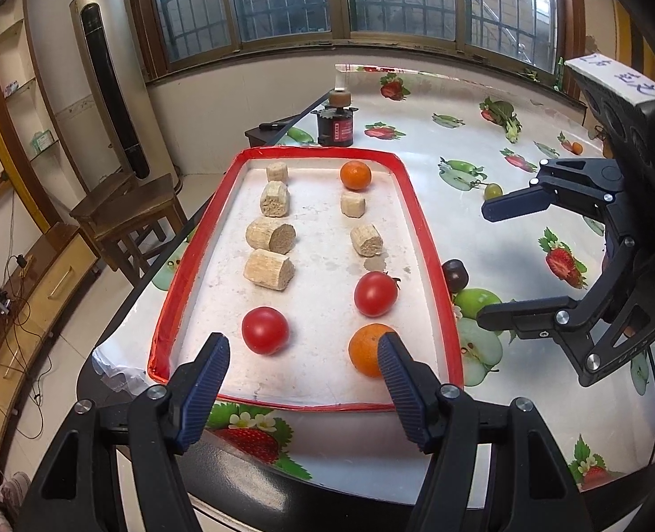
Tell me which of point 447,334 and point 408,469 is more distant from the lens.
Point 447,334.
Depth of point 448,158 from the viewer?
38.9 cm.
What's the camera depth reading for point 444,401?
7.2 cm.
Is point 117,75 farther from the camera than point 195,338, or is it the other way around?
Point 117,75.
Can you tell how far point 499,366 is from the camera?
17.6 cm.
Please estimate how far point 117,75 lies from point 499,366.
199.1 cm.
